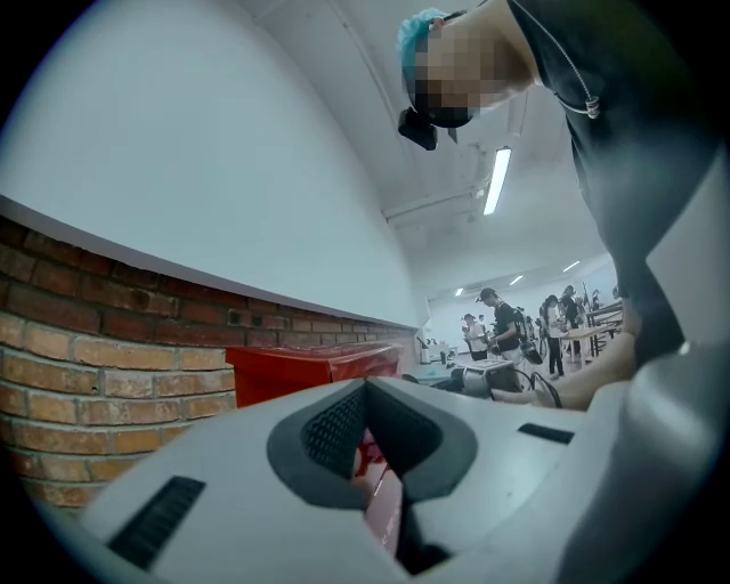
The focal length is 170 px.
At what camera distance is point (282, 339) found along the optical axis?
21.78 inches

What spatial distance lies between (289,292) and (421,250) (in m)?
3.12

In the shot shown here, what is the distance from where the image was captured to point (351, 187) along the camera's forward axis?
1.13 meters

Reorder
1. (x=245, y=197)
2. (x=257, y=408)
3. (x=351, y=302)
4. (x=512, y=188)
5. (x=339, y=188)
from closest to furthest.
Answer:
(x=257, y=408), (x=245, y=197), (x=351, y=302), (x=339, y=188), (x=512, y=188)

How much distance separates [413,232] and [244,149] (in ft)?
9.00

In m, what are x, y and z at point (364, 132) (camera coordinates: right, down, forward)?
(0.004, -1.555, 1.323)

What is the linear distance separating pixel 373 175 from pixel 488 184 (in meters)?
1.37

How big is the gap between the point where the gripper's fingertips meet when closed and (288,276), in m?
0.43

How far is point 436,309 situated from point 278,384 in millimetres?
4032

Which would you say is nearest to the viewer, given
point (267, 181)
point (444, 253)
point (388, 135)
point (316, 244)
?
point (267, 181)

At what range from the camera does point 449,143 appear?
4.610 feet

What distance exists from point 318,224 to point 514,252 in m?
3.52

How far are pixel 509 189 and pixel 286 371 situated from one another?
10.511 ft

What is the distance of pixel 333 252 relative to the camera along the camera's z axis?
28.64 inches

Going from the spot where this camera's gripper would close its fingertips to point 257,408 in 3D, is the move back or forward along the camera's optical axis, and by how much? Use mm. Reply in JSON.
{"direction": "back", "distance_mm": 44}

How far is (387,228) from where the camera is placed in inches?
77.61

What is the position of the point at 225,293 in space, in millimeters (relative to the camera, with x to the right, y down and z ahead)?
(-377, 4, 395)

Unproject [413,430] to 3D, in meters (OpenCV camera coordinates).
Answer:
(0.024, 0.066, 0.068)

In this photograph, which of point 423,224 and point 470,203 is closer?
point 470,203

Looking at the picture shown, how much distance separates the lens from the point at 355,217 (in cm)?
107.3

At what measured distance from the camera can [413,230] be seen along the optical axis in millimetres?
2723

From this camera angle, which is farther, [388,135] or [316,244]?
[388,135]

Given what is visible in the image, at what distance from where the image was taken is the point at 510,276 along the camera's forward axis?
261.0 cm

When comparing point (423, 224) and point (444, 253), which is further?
point (444, 253)

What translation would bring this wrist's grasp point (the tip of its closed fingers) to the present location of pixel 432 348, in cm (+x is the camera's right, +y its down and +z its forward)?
(119.9, 93.3, 271.8)

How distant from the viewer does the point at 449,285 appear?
295.2cm

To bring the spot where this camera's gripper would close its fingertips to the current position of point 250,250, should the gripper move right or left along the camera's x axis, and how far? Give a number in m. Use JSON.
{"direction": "left", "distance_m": 0.275}
